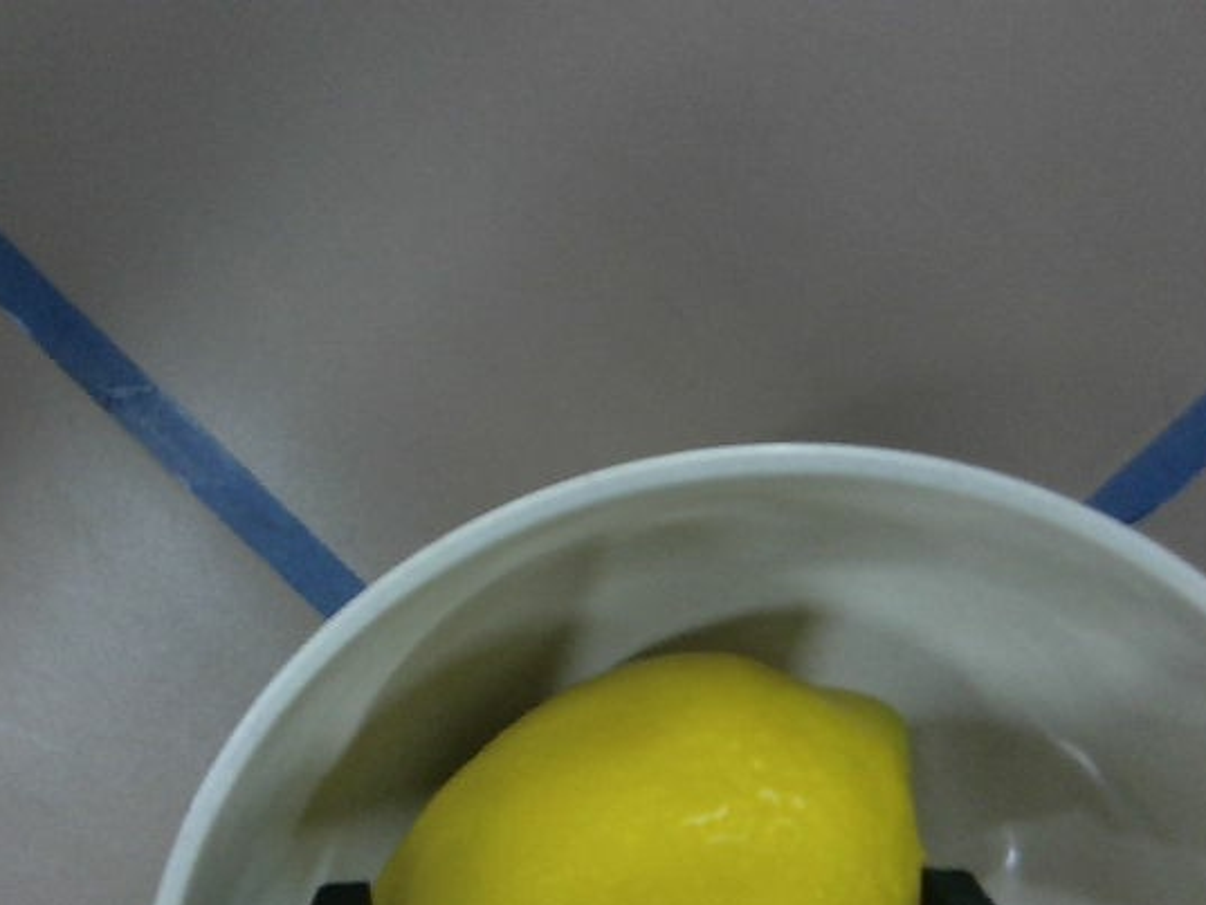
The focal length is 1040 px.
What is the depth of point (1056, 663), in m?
0.18
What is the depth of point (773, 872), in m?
0.13
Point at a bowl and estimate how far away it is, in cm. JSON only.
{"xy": [1083, 686], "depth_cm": 18.1}
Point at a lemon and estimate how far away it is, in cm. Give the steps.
Position in the image: (663, 885)
Endpoints: (389, 865), (919, 865)
Apparent span = 919 - 389 = 530 px
Real span ≈ 7.4 cm
Depth = focal length * real span / apparent span = 1040 * 7.4 / 530 = 14.5 cm
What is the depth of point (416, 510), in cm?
18.6
